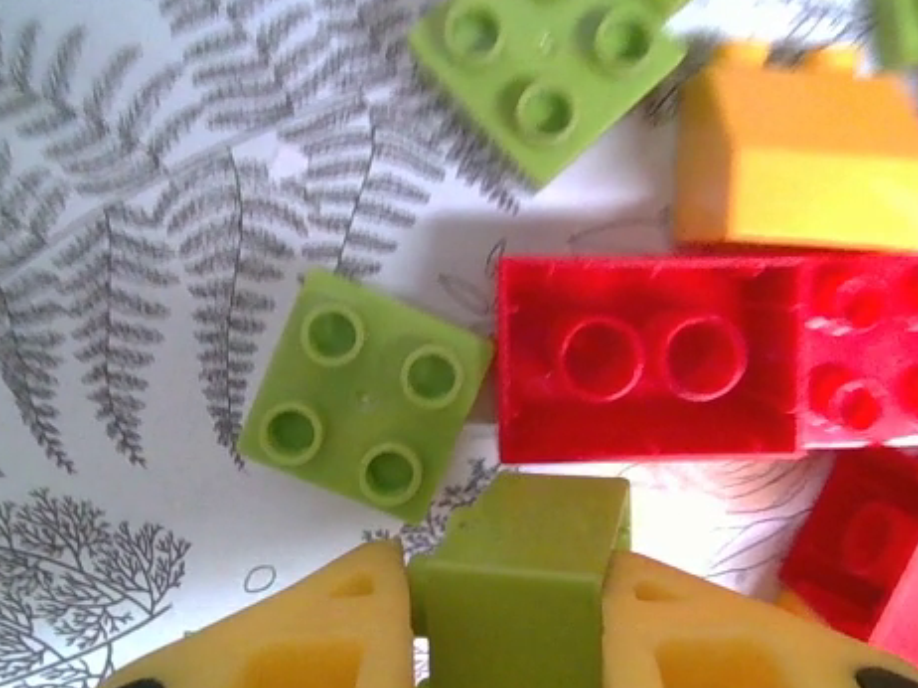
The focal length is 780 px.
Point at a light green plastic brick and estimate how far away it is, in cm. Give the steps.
Location: (370, 384)
Endpoints: (327, 488), (404, 304)
Span in pixels = √((404 - 327)² + (488 - 304)²) = 199 px
Real span ≈ 3.1 cm
Distance from the camera = focal length · real span / span in pixels = 780 · 3.1 / 199 = 12.2 cm
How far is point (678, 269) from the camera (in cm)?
12.0
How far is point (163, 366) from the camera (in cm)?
13.8
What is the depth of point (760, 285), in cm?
12.1
